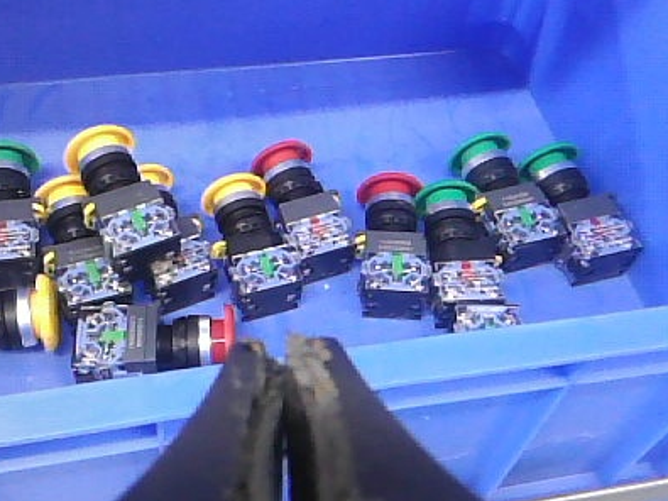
Taking depth into account, the point at (555, 379) and the point at (462, 22) are 343 millimetres apart.
In the comparison between the point at (555, 379) and the point at (448, 136), the closer to the camera is the point at (555, 379).
The vector from the point at (207, 467) to the point at (117, 70) has a length of 483 millimetres.
Checking the point at (621, 68) against the point at (462, 22), the one with less depth is the point at (621, 68).
The camera is separated from the point at (295, 207) by 454 millimetres.
The point at (117, 70) sits 525 millimetres from the camera.
